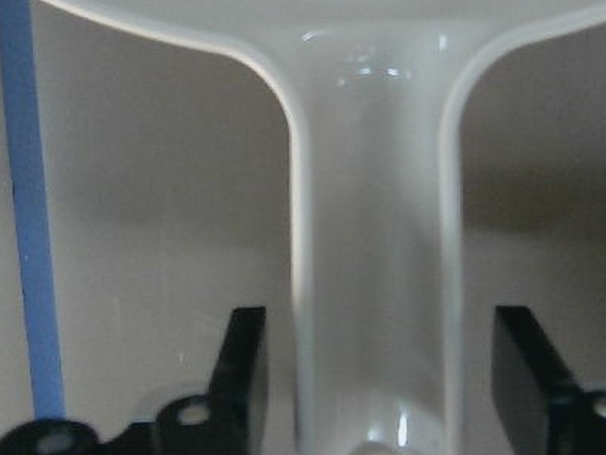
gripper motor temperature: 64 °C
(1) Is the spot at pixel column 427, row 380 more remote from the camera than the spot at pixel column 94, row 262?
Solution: no
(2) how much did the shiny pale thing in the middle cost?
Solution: can't tell from the photo
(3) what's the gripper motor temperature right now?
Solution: 64 °c
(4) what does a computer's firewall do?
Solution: blocks unwanted network traffic
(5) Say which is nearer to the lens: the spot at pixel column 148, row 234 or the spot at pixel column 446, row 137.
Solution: the spot at pixel column 446, row 137
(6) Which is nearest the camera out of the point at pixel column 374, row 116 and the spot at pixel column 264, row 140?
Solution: the point at pixel column 374, row 116
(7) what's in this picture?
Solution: a close-up of a glossy, pale grey object with a long stem that flares out at the top, with dark gripper parts on either side near the bottom.
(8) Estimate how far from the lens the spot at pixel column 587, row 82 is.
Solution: approx. 186 millimetres
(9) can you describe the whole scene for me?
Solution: a shiny whitish-grey piece runs down the middle of the view and widens out toward the top edge. behind it is a plain greyish surface, with a blue strip down the left side. black gripper parts poke in at the bottom left and bottom right.
